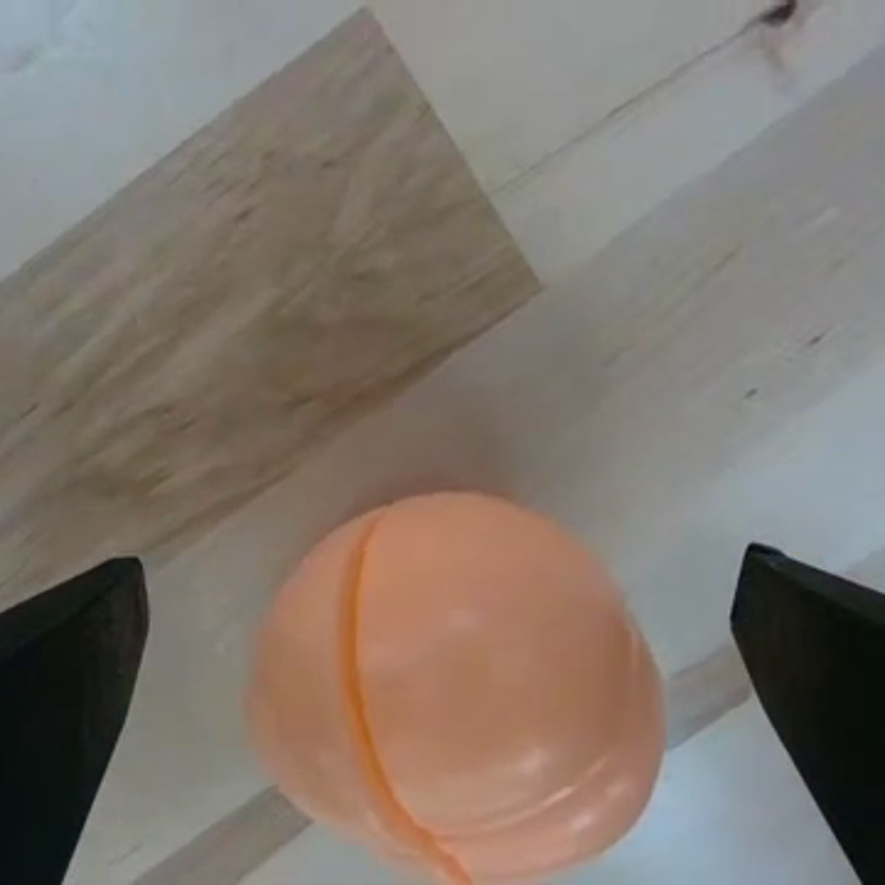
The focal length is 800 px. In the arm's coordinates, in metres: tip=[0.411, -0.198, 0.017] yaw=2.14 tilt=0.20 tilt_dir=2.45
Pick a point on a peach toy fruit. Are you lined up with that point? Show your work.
Peach toy fruit: at (456, 677)
Where the gripper would land: (435, 589)
Error right in the image ≈ -0.004 m
Error up in the image ≈ 0.000 m
Image right, in the arm's axes = (cos(yaw), sin(yaw)) = (cos(2.14), sin(2.14)) = (-0.539, 0.842)
Image up, in the arm's axes = (-sin(yaw), cos(yaw)) = (-0.842, -0.539)
Move = error right × image right + error up × image up = -0.004 × (-0.539, 0.842) + 0.000 × (-0.842, -0.539) = (0.002, -0.003) m
Goal = tip + move = (0.411, -0.198) + (0.002, -0.003) = (0.413, -0.201) m
Length of the move = √(0.002² + (-0.003)²) = 0.004 m
Lined up (within 0.02 m)? 0.004 < 0.02, so yes
